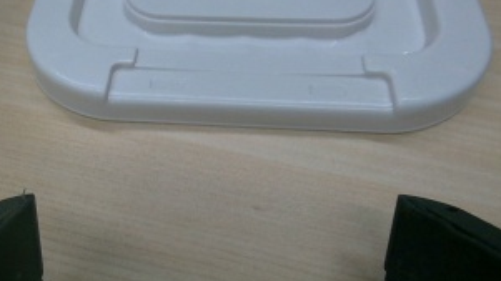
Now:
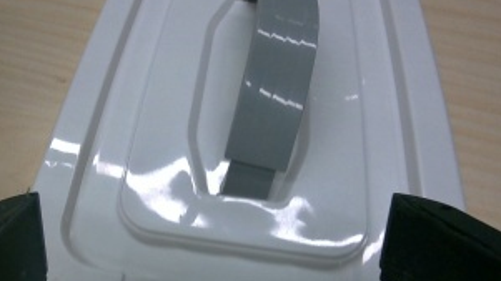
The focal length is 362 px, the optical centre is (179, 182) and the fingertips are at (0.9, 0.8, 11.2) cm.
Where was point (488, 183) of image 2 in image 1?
out of view
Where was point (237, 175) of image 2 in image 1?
out of view
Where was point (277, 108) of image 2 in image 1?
out of view
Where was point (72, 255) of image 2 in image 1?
[82, 40]
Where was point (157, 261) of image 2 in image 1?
[168, 45]
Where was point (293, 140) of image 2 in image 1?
out of view
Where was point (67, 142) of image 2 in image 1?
out of view
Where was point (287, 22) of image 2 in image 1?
out of view
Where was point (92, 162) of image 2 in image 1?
out of view
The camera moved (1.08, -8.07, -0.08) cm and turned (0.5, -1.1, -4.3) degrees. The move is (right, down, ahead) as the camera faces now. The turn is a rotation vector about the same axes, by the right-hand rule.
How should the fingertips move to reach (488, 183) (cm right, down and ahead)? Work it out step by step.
Match in image 1: out of view, so can't triangulate
Estimated depth ~ 15.6 cm
Right of the camera = (x - centre x) * depth / focal length = (488 - 179) * 15.6 / 362 = 13.3 cm
Down from the camera = (y - centre y) * depth / focal length = (183 - 182) * 15.6 / 362 = 0.0 cm
Offset = (right, down, depth) - fingertips = (13.3, 0.0, 15.6) - (0.9, 0.8, 11.2) = (12.4, -0.8, 4.4) cm
Is that point where the fingertips would close? no
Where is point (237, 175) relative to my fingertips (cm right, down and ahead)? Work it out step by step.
Match in image 1: out of view, so can't triangulate
Estimated depth ~ 14.2 cm
Right of the camera = (x - centre x) * depth / focal length = (237 - 179) * 14.2 / 362 = 2.3 cm
Down from the camera = (y - centre y) * depth / focal length = (175 - 182) * 14.2 / 362 = -0.3 cm
Offset = (right, down, depth) - fingertips = (2.3, -0.3, 14.2) - (0.9, 0.8, 11.2) = (1.4, -1.1, 3.0) cm
Is that point where the fingertips would close? no
